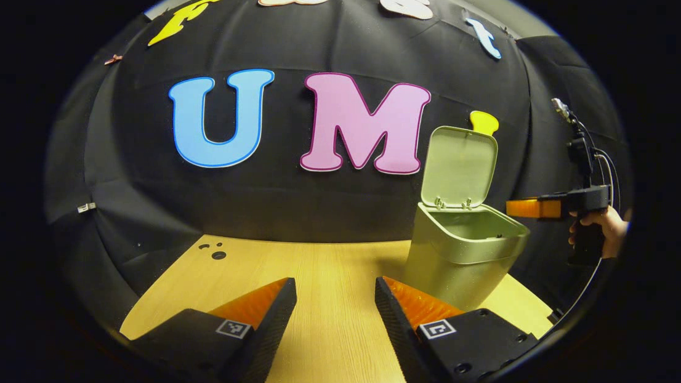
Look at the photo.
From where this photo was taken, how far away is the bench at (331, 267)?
It's 55.4 cm away.
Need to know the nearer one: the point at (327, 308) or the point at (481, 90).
The closer one is the point at (327, 308).
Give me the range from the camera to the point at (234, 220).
Around 59.0 cm.
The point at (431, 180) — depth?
39.5 cm or so.
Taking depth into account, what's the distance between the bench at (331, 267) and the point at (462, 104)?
approx 72.1 cm
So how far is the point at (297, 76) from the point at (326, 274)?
They're about 62.1 cm apart.
